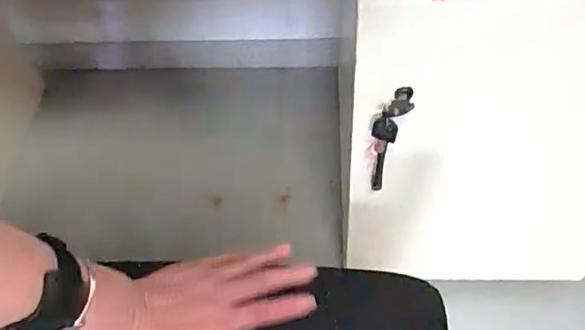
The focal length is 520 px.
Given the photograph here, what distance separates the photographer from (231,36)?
116.0 cm

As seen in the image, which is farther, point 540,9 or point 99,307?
point 540,9

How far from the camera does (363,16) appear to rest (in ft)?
1.391

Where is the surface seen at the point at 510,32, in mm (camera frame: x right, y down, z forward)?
(187, -114, 450)

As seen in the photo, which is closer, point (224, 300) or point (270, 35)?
point (224, 300)

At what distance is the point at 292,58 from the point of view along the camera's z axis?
119.8 cm

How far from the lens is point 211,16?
1.114 m

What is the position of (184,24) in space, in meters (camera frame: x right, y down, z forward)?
(-0.233, -0.303, 1.130)

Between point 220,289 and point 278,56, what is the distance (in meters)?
0.830

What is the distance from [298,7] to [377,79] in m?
0.650

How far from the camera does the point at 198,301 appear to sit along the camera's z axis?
43.9 centimetres

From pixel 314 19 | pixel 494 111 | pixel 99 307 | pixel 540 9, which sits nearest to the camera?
pixel 99 307

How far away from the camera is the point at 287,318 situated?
43.9 cm

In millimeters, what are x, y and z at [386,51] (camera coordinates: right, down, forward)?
(83, -99, 459)

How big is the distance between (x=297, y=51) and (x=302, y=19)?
9.4 cm

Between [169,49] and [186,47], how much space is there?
3.9 centimetres

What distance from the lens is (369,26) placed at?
0.435 meters

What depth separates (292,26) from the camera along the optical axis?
1129 millimetres

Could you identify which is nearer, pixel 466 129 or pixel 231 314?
pixel 231 314

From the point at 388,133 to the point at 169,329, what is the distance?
26.8 cm

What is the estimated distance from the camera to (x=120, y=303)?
41.9 cm

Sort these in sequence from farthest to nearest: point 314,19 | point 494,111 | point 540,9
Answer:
point 314,19, point 494,111, point 540,9

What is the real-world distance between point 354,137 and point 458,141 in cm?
10.7
